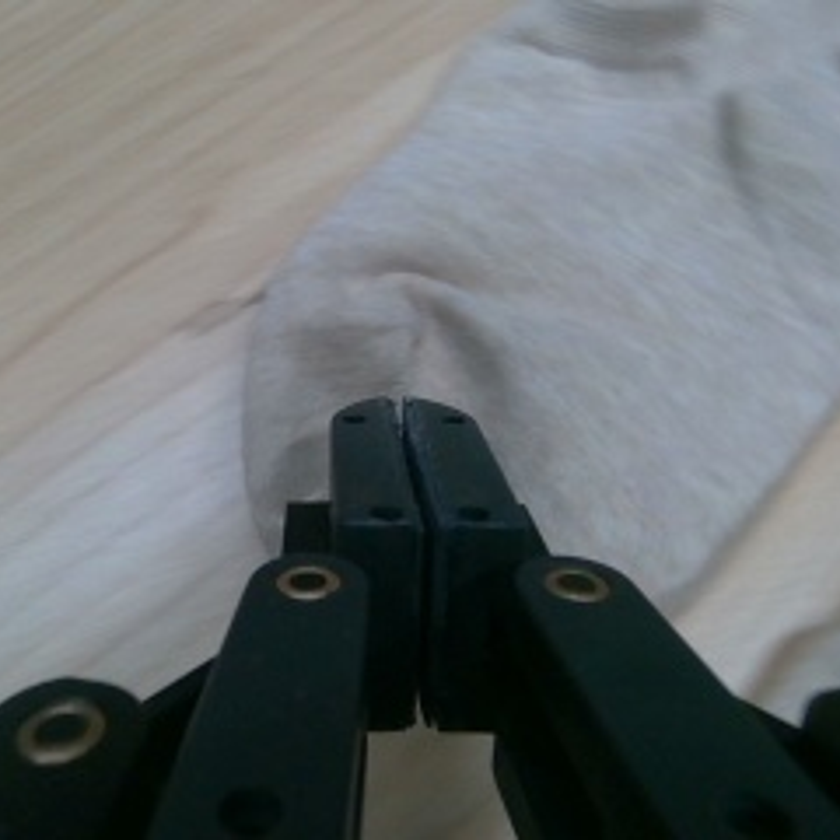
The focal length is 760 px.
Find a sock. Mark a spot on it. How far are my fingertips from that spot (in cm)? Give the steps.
Where the fingertips would meet: at (387, 471), depth ≈ 11.4 cm
Sock: at (624, 267), depth ≈ 12.8 cm
Ahead = object depth - fingertip depth = 12.8 - 11.4 = 1.4 cm
Right of the fingertips ≈ 4.1 cm
Down from the fingertips ≈ -3.3 cm
Distance = √(ahead² + right² + down²) = √(1.4² + 4.1² + (-3.3)²) = 5.4 cm
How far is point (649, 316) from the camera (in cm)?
12.4
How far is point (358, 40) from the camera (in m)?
0.151
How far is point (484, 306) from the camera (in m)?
0.108
